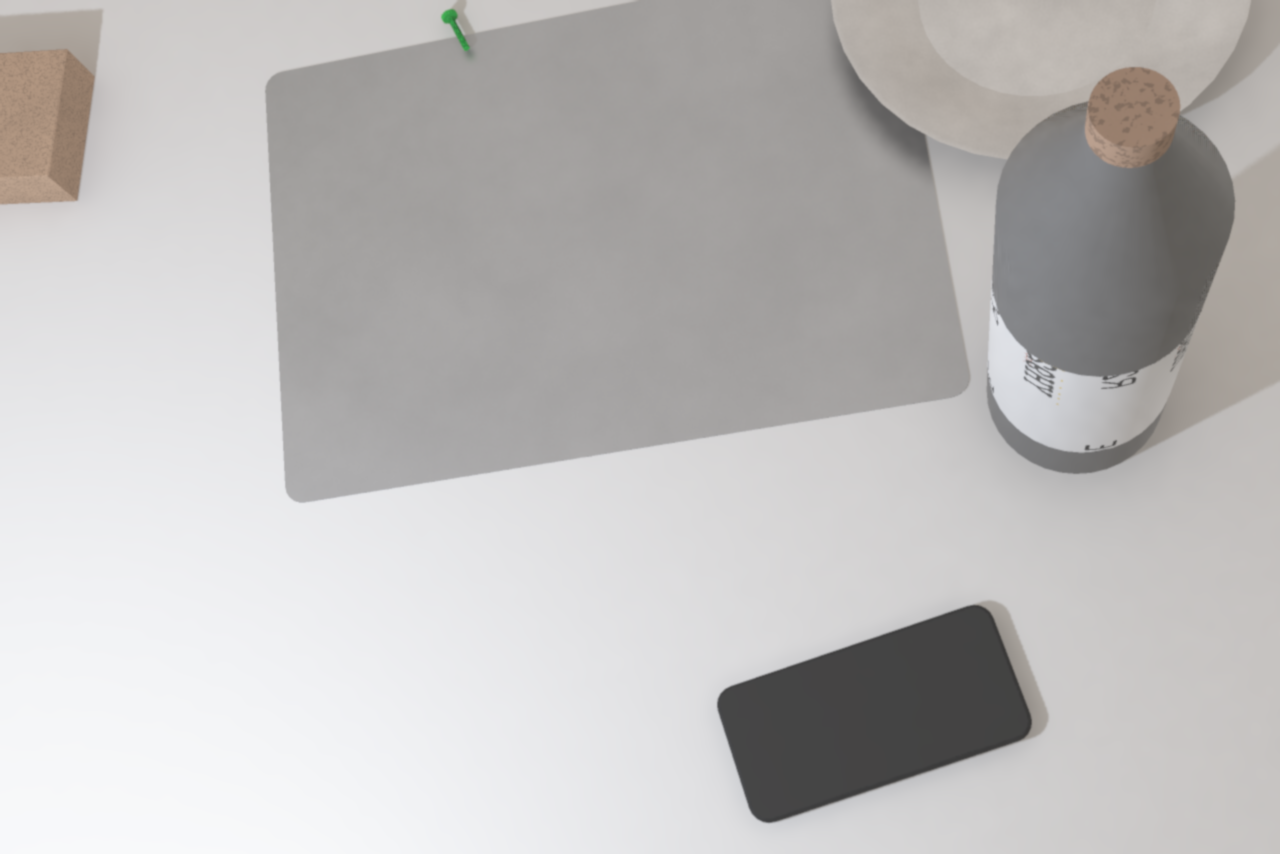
- far object the bolt located at 451,19 vs the phone located at 873,714: bolt
- point 212,725 z distance from camera (inches): 35.2
- farther object (the bottle located at 1101,271 | point 326,435): point 326,435
- lens-to-point 983,319 distance (inches): 34.8
- point 311,175 distance from lens (inches): 38.6
- distance camera to point 356,5 (inches): 39.7
- point 1033,20 camera distance (inches): 36.3
